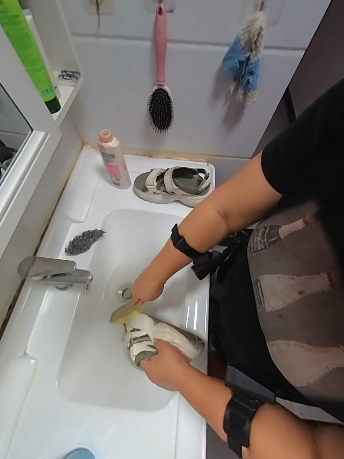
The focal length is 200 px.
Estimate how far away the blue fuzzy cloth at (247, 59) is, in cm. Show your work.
Opposite edges: (261, 0), (246, 105)
Physical size ≈ 22.5 cm
Size in the image = √((261 - 246)² + (105 - 0)²) = 106 px
Distance from the camera = focal length · physical size / size in the image = 200 · 22.5 / 106 = 42.5 cm
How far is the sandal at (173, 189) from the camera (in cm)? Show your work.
Opposite edges: (134, 181), (213, 189)
Physical size ≈ 24.8 cm
Size in the image = √((213 - 134)² + (189 - 181)²) = 79 px
Distance from the camera = focal length · physical size / size in the image = 200 · 24.8 / 79 = 62.8 cm
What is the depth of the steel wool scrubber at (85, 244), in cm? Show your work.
Opposite edges: (68, 255), (97, 229)
Physical size ≈ 11.3 cm
Size in the image = √((97 - 68)² + (255 - 229)²) = 39 px
Distance from the camera = focal length · physical size / size in the image = 200 · 11.3 / 39 = 57.9 cm
